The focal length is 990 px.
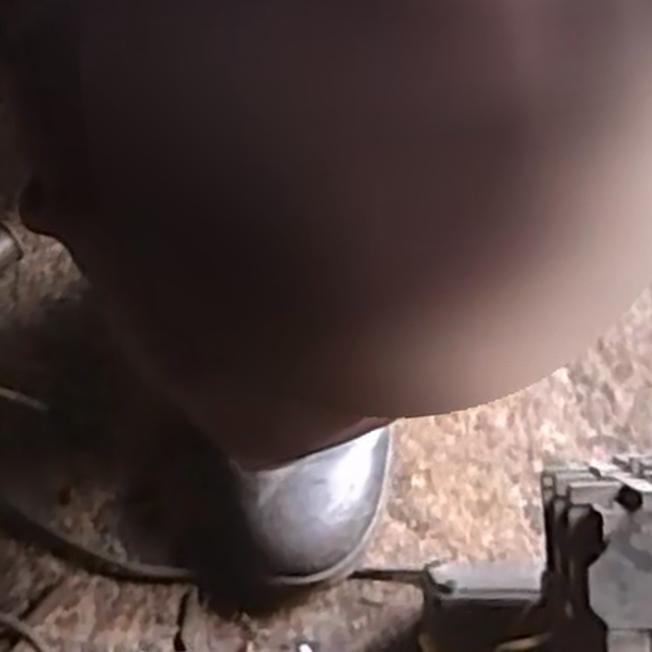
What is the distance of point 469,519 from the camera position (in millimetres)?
643

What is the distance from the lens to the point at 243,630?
0.601 meters

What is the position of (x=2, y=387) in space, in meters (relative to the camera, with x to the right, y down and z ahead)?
(-0.219, 0.041, 0.654)

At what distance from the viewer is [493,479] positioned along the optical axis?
654mm

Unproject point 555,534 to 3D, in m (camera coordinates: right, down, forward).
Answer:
(0.107, 0.098, 0.513)

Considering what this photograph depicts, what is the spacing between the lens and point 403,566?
62.9 centimetres

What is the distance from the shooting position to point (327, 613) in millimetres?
612

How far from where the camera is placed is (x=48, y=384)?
66.6 centimetres

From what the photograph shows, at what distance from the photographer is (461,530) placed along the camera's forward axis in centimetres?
64.0

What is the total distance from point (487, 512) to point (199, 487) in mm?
178

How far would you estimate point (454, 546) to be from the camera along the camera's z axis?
63.6 centimetres

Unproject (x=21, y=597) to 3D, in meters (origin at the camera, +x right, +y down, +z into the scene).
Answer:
(-0.184, 0.161, 0.600)

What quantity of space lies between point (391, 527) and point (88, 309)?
0.823ft

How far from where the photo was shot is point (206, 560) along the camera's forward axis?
0.621m
